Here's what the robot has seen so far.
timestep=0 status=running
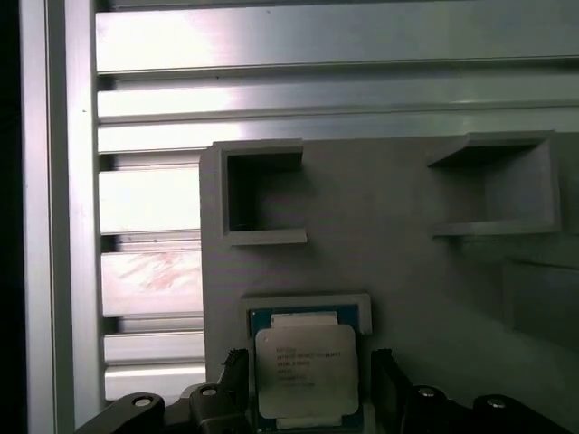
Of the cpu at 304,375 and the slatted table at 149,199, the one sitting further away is the slatted table.
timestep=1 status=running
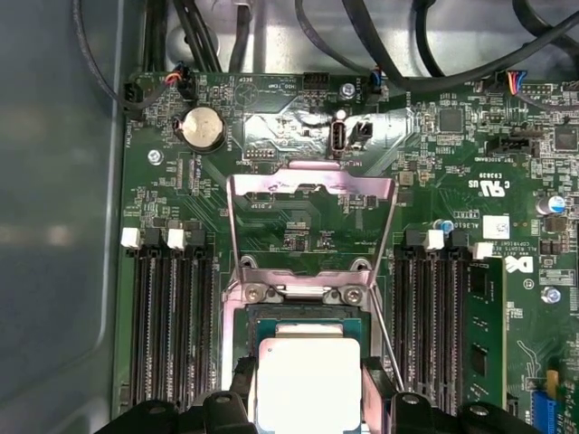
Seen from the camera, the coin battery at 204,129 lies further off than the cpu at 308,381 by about 26 millimeters.
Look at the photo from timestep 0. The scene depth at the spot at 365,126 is 177 millimeters.
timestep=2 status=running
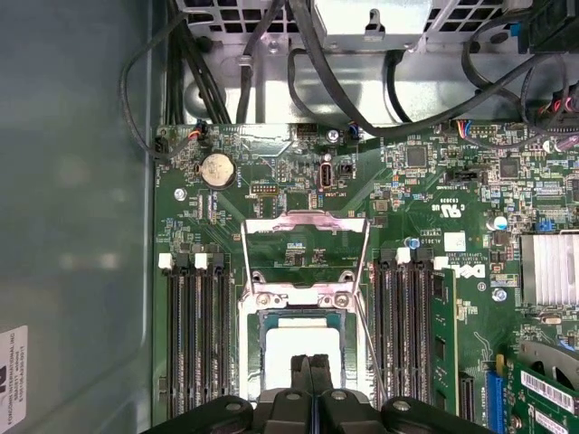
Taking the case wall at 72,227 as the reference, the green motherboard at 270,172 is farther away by 82 millimeters.
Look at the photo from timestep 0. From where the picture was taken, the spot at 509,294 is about 165 millimeters away.
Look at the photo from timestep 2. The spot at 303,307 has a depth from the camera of 214 millimeters.
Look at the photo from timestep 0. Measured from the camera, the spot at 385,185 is 169 millimeters away.
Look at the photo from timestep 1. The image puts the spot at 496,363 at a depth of 144 millimeters.
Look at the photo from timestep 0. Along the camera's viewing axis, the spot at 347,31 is 177 millimeters out.
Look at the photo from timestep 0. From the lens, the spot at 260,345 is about 151 millimeters away.
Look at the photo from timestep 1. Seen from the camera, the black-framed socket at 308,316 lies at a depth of 160 millimeters.
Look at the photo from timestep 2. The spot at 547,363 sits 173 millimeters from the camera.
